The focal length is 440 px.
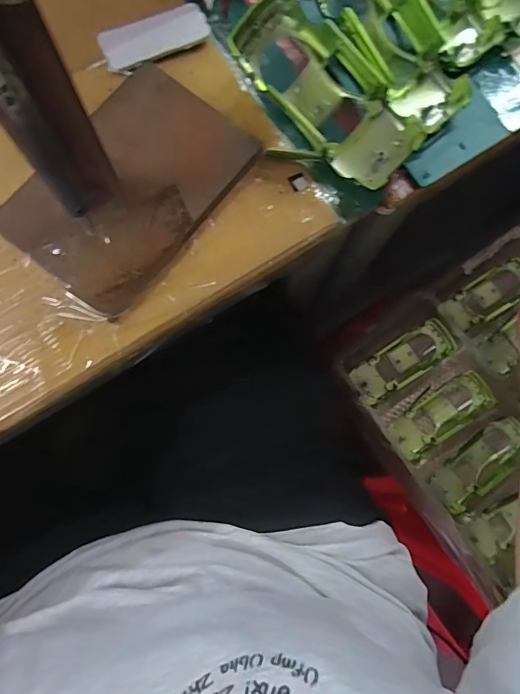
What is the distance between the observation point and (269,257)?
286mm

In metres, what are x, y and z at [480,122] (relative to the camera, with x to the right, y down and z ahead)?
(0.155, -0.157, 0.319)

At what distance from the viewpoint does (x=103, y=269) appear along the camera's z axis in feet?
0.874

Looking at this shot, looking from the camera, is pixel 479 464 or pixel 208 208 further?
pixel 479 464

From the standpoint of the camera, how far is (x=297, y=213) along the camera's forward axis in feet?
0.958

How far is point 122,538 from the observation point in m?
0.375

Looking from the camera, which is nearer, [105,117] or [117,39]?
[105,117]

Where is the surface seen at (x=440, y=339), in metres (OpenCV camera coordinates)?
(0.230, -0.010, 0.570)

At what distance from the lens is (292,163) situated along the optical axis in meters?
0.300

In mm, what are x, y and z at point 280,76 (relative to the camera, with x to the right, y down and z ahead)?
(14, -190, 317)

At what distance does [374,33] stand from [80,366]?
30.4cm

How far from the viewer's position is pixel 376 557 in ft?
1.292

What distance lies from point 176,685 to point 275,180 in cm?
30.7

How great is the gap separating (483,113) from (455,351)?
30.7 cm

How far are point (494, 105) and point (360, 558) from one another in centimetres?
36.9

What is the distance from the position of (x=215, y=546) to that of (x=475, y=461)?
368mm

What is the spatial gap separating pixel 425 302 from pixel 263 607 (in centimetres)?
42.1

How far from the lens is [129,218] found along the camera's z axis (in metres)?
0.276

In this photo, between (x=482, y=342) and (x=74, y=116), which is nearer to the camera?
(x=74, y=116)

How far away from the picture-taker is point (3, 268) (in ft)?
0.901

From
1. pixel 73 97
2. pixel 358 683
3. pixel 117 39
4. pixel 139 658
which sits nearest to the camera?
pixel 73 97

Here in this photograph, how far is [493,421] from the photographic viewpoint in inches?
21.85

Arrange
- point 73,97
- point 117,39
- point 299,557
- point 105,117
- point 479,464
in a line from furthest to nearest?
1. point 479,464
2. point 299,557
3. point 117,39
4. point 105,117
5. point 73,97
